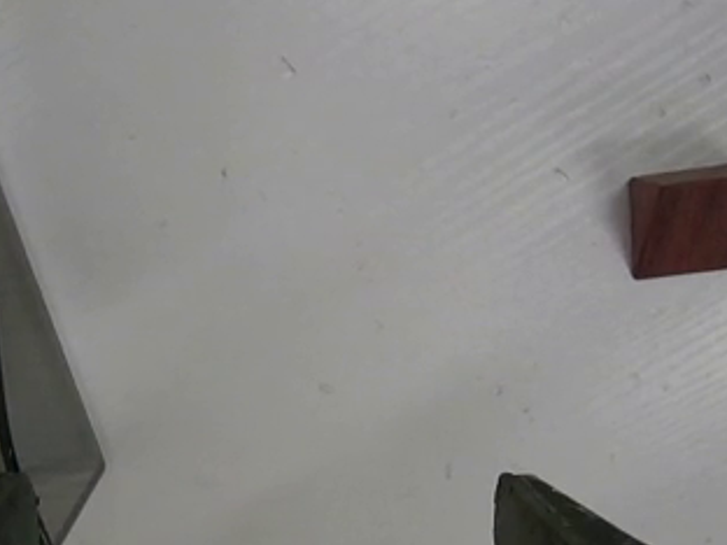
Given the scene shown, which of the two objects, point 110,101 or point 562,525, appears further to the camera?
point 110,101

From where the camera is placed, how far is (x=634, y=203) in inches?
10.07

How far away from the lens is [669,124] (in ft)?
0.848

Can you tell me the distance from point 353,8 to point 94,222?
0.093 meters

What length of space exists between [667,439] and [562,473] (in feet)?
0.106

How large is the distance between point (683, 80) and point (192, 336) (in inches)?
5.99

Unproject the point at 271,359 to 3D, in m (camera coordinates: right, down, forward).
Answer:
(-0.027, 0.026, 0.269)

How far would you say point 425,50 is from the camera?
0.835 feet

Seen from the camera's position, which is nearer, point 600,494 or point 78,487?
point 78,487

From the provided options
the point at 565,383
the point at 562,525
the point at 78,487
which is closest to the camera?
the point at 562,525

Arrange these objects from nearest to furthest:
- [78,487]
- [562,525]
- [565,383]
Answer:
[562,525] → [78,487] → [565,383]

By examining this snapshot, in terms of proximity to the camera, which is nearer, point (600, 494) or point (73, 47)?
point (73, 47)

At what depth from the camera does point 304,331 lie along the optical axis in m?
0.268

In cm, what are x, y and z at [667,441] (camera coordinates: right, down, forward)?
(9.0, 5.1, 27.5)

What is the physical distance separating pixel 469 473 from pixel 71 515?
0.118 m

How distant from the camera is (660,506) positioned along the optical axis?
27.8cm

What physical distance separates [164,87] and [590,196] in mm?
121

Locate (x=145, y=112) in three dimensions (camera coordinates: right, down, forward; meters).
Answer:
(-0.061, -0.044, 0.256)

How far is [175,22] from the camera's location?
0.827ft

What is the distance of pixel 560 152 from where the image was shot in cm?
26.0

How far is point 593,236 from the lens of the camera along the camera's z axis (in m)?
0.264

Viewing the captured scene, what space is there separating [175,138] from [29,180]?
0.044 m

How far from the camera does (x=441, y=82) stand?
0.840ft
